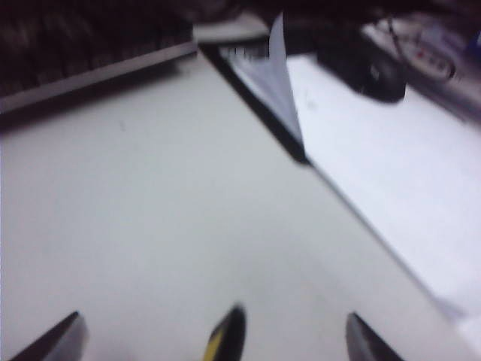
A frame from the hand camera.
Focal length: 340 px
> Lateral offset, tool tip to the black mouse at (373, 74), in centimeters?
14.0 to the right
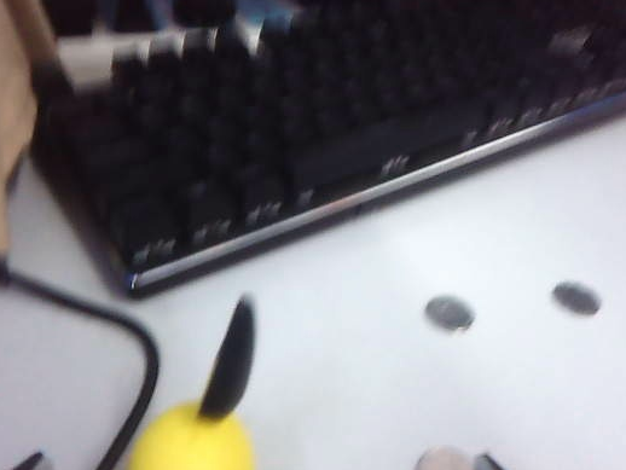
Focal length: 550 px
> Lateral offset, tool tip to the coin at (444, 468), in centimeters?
4.8 to the right
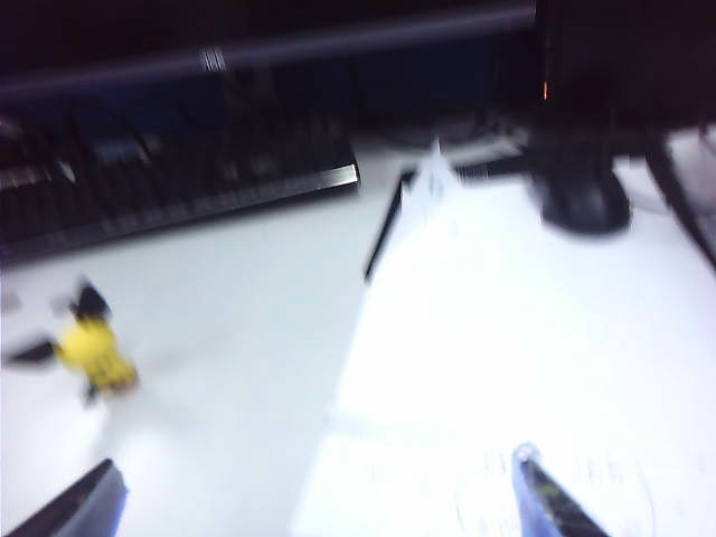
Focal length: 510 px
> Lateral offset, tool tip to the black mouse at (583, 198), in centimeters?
17.0 to the right
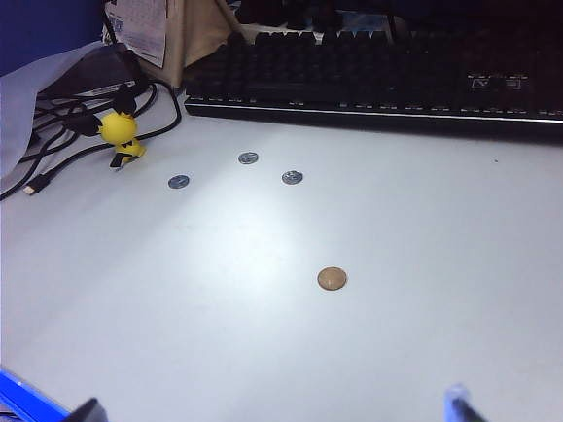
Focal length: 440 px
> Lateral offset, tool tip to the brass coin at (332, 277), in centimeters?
1.6 to the right
